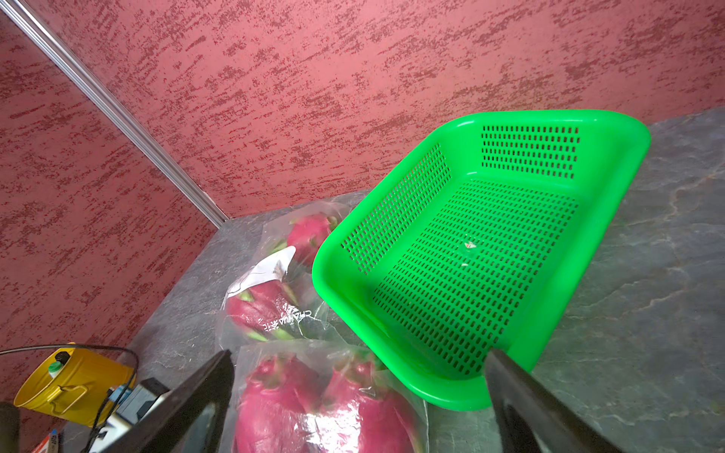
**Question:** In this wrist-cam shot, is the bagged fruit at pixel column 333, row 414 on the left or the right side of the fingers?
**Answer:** Going by the photo, left.

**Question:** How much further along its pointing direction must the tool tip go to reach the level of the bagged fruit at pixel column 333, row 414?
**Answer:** Roughly 7.3 centimeters ahead of the tips.

